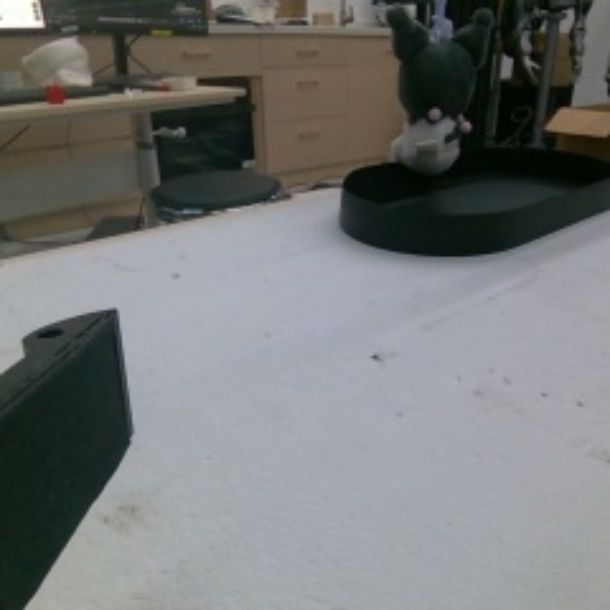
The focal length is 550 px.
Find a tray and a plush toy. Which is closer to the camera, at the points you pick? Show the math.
Tray: at (532, 184), depth ≈ 56.5 cm
Plush toy: at (438, 62), depth ≈ 47.2 cm
Compare the depths: 47.2 < 56.5
Answer: plush toy
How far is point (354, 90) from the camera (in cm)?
305.5
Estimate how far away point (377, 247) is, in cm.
39.4
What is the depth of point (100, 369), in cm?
8.5
